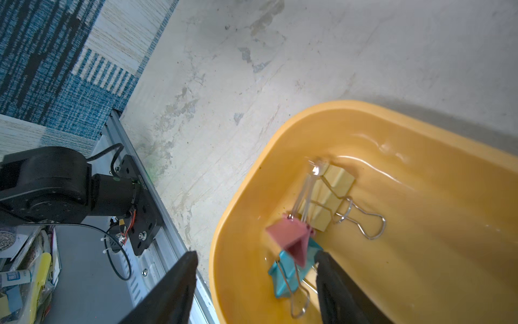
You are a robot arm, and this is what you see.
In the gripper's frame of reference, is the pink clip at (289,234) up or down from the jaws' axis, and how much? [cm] down: 2.8
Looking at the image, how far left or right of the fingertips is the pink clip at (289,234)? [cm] right: 2.6
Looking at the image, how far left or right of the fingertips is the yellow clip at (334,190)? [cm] right: 6.5
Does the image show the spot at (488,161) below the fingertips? no
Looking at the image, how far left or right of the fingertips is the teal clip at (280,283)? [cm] right: 2.0
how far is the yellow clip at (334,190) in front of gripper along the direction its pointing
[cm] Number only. 6.3
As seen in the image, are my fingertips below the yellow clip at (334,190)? yes
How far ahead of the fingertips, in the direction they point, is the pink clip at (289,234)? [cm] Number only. 4.5
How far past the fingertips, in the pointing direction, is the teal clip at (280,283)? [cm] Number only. 3.2
